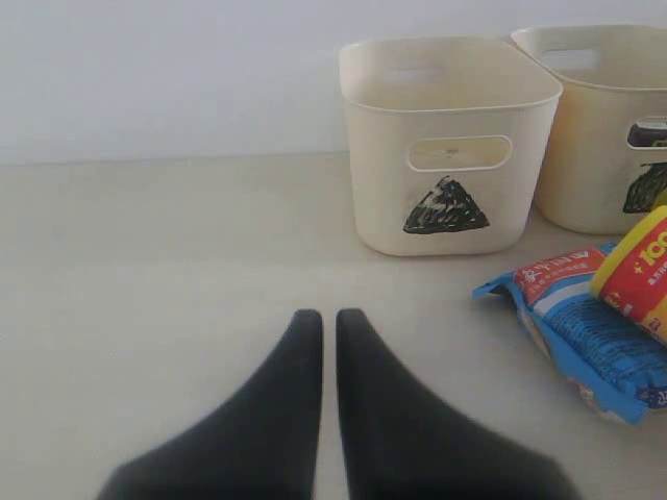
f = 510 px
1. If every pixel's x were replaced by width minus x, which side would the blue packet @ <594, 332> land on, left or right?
left
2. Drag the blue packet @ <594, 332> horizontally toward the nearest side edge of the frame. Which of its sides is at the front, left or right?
right
